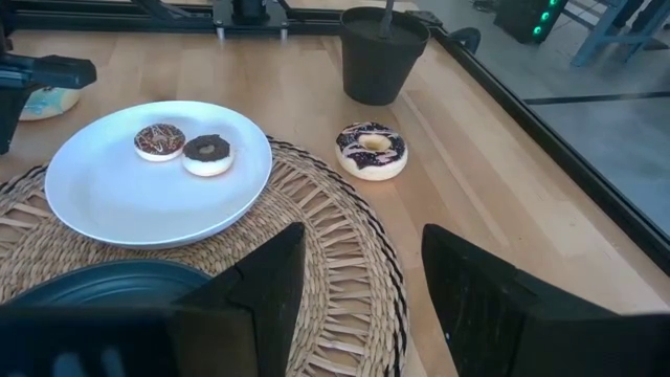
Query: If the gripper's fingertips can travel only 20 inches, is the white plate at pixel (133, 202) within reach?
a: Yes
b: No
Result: a
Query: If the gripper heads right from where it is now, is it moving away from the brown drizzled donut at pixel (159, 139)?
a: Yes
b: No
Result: a
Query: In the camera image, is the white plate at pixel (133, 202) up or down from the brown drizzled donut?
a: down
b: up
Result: a
